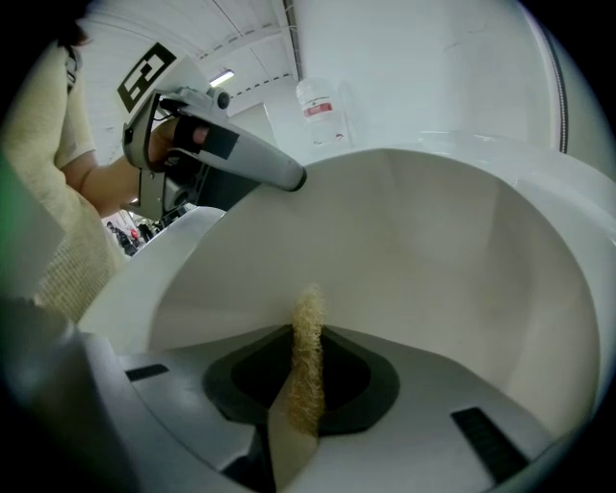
How far off is the point at (372,344) from whoever took this picture? (in inches)
About 2.7 inches.
How far off is the point at (386,169) from whoever took this picture? (in inches)
About 4.7 inches.
How far off is the point at (396,163) from whoever took this picture? (in inches)
About 4.4 inches.
How far off is the point at (300,351) from whoever took this picture? (in inches)
About 3.5 inches.
How far off is the point at (362,137) from whoever took this picture? (in inches)
About 26.7 inches.
How far off is the point at (288,193) from whoever took this picture? (in inches)
About 4.7 inches.
How far back from the lens is the point at (391,160)? (in inches)
Somewhere near 4.5 inches.
